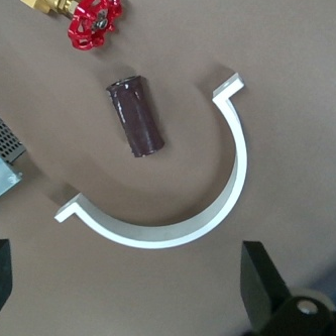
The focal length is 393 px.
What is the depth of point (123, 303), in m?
0.390
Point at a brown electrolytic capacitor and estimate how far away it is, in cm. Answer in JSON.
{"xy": [134, 117], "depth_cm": 30.8}
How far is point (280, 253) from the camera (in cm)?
35.5
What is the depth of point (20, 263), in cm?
39.2
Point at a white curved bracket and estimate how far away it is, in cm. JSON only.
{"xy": [204, 221], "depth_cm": 33.4}
